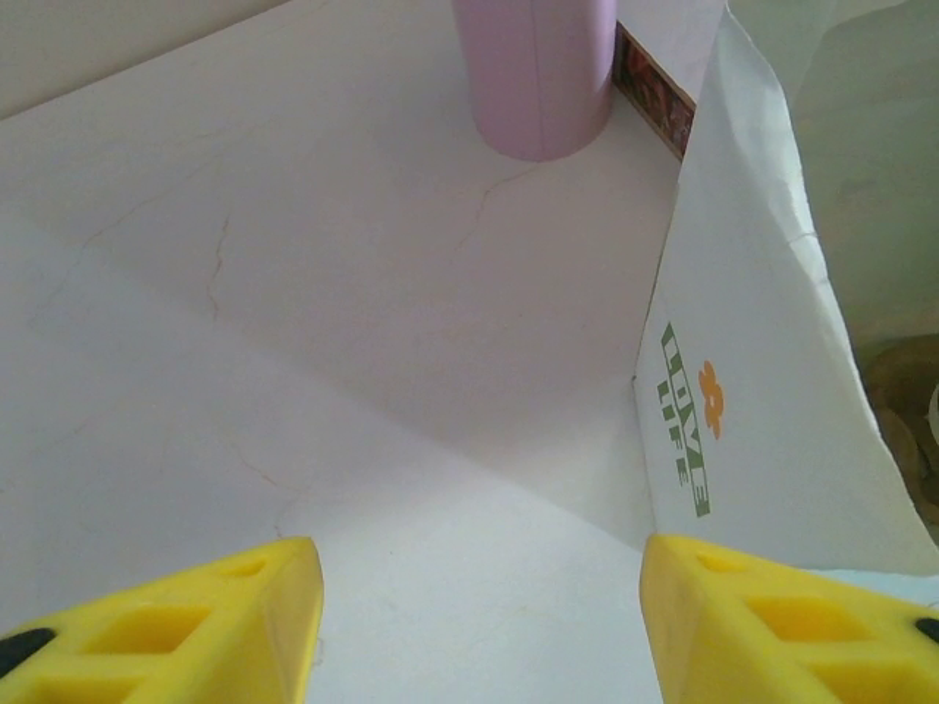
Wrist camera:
To bring the pink cup to the paper bag near [794, 453], is the motion to the right or to the left in the image?
Right
To get the pink cup onto the paper bag near [794, 453], is the required image direction down or up?
Down
The paper bag near [794, 453] stays put; to reach it, must the pink cup move farther from the camera or closer to it?
Closer
